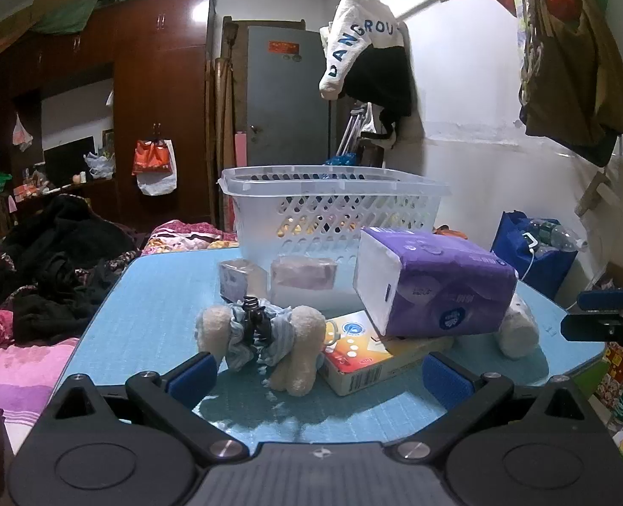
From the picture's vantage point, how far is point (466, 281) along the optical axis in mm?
227

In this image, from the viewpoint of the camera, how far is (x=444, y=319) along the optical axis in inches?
9.18

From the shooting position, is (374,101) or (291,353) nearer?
(291,353)

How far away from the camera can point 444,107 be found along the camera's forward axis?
116.2cm

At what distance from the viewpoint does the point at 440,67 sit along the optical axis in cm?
112.4

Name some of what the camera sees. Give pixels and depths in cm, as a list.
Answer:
- basket (331, 210): 34.3 cm
- grey door (288, 95): 254.3 cm
- dark wardrobe (157, 107): 206.4 cm
- plush toy (261, 335): 20.7 cm
- white hoodie (361, 44): 116.4 cm

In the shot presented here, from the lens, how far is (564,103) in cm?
44.7

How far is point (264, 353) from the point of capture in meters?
0.21

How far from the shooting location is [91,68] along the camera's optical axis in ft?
5.96

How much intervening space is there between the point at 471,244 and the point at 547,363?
0.480 feet

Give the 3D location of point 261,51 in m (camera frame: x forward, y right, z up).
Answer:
(2.331, -0.439, 1.760)

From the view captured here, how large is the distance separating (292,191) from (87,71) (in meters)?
2.83

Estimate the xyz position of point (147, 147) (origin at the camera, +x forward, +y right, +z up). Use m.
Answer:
(2.102, -1.246, 0.825)

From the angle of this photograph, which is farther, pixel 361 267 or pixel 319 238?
pixel 319 238

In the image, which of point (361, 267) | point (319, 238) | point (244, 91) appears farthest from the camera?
point (244, 91)

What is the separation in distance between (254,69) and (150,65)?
892 mm

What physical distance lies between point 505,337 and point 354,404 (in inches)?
6.11

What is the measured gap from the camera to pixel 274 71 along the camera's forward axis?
7.961 feet
